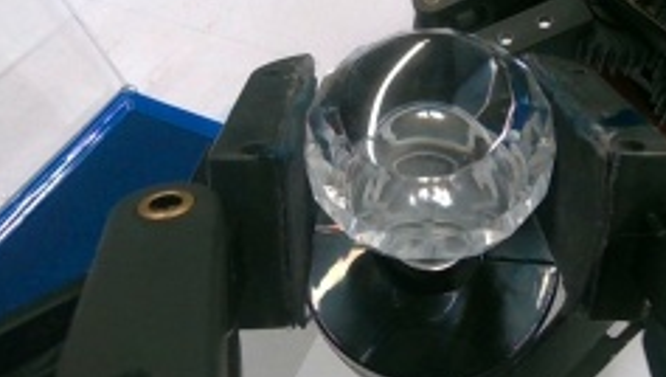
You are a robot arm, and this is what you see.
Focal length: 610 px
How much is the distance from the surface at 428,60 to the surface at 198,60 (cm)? 24.4
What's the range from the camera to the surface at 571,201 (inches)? 3.6
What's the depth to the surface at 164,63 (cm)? 31.3
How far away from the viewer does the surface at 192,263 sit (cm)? 6.8
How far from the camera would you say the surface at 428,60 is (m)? 0.089
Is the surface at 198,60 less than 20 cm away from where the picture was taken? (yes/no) no
